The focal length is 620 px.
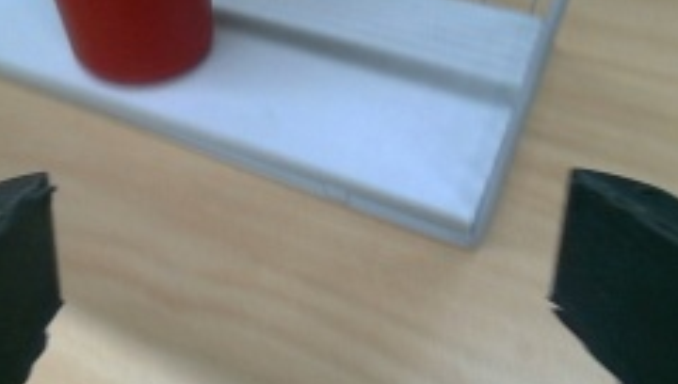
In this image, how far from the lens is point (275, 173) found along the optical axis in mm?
272

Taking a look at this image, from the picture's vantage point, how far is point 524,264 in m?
0.254

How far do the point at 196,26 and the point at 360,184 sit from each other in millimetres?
112

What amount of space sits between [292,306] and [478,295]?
70 millimetres

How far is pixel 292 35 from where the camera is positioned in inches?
12.80

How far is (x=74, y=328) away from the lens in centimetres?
21.9

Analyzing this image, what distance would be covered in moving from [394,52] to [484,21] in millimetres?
58

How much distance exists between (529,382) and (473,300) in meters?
0.034

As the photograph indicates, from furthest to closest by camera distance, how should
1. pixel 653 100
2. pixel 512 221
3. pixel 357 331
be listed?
pixel 653 100 → pixel 512 221 → pixel 357 331

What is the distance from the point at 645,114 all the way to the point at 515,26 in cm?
7.6

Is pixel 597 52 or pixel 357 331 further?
pixel 597 52

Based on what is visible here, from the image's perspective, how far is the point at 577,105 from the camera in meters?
0.321

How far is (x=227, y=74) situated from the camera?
30.2 centimetres

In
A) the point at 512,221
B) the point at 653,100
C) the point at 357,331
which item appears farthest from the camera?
the point at 653,100

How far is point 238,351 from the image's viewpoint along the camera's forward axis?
0.721ft

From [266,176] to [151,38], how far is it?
83mm

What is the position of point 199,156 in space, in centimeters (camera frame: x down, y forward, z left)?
(-1.6, 28.2, 6.6)

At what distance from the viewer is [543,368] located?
8.88 inches

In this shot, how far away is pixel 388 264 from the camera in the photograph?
0.819 feet

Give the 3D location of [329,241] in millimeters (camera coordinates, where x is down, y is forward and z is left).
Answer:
(20, 254, 5)

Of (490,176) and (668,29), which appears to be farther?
(668,29)

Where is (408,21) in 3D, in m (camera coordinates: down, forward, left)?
(-0.093, 0.338, -0.037)
